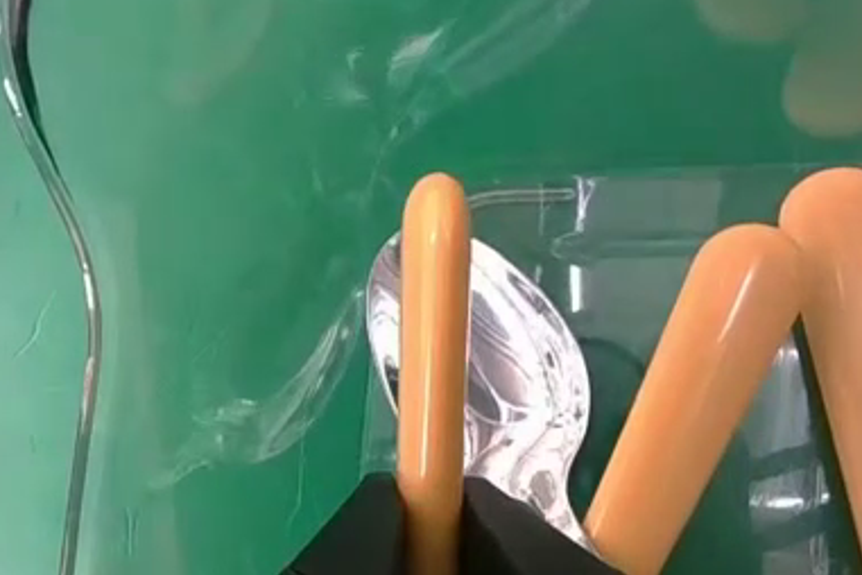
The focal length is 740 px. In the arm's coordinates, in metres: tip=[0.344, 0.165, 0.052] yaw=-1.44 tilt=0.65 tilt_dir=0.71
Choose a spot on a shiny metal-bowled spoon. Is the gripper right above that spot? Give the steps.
Shiny metal-bowled spoon: pixel (528, 390)
Going straight down, the gripper lands at: (505, 507)
Gap right in the image ≈ 0.010 m
Gap up in the image ≈ 0.022 m
Image right, in the arm's axes = (cos(yaw), sin(yaw)) = (cos(-1.44), sin(-1.44)) = (0.130, -0.991)
Image up, in the arm's axes = (-sin(yaw), cos(yaw)) = (0.991, 0.130)
Move = gap right × image right + gap up × image up = 0.010 × (0.130, -0.991) + 0.022 × (0.991, 0.130) = (0.023, -0.007) m
Goal = tip + move = (0.344, 0.165) + (0.023, -0.007) = (0.367, 0.158) m
Length of the move = √(0.023² + (-0.007)²) = 0.024 m
Lined up (within 0.02 m)? 0.024 ≥ 0.02, so no
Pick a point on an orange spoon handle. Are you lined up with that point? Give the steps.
Orange spoon handle: pixel (734, 313)
Going straight down, the gripper lands at: (505, 507)
Gap right in the image ≈ 0.047 m
Gap up in the image ≈ 0.034 m
Image right, in the arm's axes = (cos(yaw), sin(yaw)) = (cos(-1.44), sin(-1.44)) = (0.130, -0.991)
Image up, in the arm's axes = (-sin(yaw), cos(yaw)) = (0.991, 0.130)
Move = gap right × image right + gap up × image up = 0.047 × (0.130, -0.991) + 0.034 × (0.991, 0.130) = (0.040, -0.042) m
Goal = tip + move = (0.344, 0.165) + (0.040, -0.042) = (0.384, 0.123) m
Length of the move = √(0.040² + (-0.042)²) = 0.058 m
Lined up (within 0.02 m)? 0.058 ≥ 0.02, so no
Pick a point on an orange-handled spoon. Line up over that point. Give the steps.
Orange-handled spoon: pixel (437, 216)
Going straight down, the gripper lands at: (505, 507)
Gap right in the image ≈ 0.008 m, ignoring height (the point only appears left of the landing spot because of the viewpoint)
Gap up in the image ≈ 0.037 m
Image right, in the arm's axes = (cos(yaw), sin(yaw)) = (cos(-1.44), sin(-1.44)) = (0.130, -0.991)
Image up, in the arm's axes = (-sin(yaw), cos(yaw)) = (0.991, 0.130)
Move = gap right × image right + gap up × image up = 0.008 × (0.130, -0.991) + 0.037 × (0.991, 0.130) = (0.038, -0.003) m
Goal = tip + move = (0.344, 0.165) + (0.038, -0.003) = (0.382, 0.162) m
Length of the move = √(0.038² + (-0.003)²) = 0.038 m
Already lined up (within 0.02 m)? 0.038 ≥ 0.02, so no
